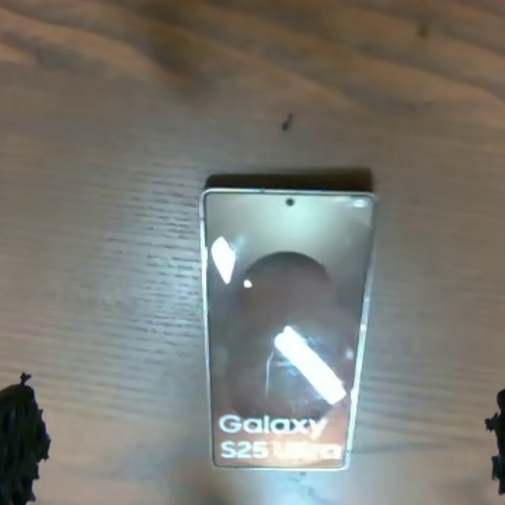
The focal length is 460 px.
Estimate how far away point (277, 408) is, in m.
0.244
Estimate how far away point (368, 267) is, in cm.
21.6
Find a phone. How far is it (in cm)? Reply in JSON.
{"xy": [286, 239], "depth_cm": 20.6}
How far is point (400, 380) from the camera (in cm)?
25.3
